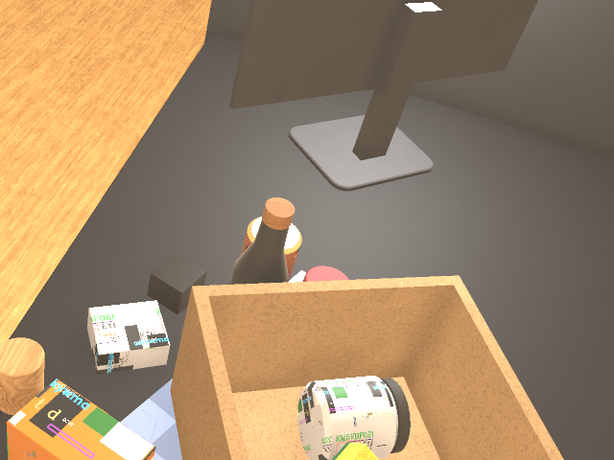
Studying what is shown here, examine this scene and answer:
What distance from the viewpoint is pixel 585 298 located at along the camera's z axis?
3.656 ft

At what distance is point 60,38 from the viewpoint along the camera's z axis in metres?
2.974

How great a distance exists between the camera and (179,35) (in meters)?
3.231

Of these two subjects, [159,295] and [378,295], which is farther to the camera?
[159,295]

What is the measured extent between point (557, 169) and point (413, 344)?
0.677m

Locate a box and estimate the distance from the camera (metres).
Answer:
(128, 336), 0.806 metres

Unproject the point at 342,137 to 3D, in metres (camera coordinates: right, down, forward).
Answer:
(0.062, -0.160, 1.262)

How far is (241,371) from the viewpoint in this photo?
2.626 ft

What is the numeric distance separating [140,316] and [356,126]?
0.611 m

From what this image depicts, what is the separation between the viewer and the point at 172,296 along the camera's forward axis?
882mm

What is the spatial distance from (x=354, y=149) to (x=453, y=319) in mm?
496

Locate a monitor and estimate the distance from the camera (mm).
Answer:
(368, 58), 1104 mm

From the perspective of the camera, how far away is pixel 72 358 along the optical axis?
0.811 meters

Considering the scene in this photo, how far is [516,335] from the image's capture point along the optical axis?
3.331 ft

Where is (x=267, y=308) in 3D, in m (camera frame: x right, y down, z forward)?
(-0.040, 0.079, 0.736)

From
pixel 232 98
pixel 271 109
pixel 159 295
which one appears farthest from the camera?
pixel 271 109

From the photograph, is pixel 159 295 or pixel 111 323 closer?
pixel 111 323

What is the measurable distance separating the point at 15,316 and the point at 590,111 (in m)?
1.478

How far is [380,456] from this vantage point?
0.769 metres
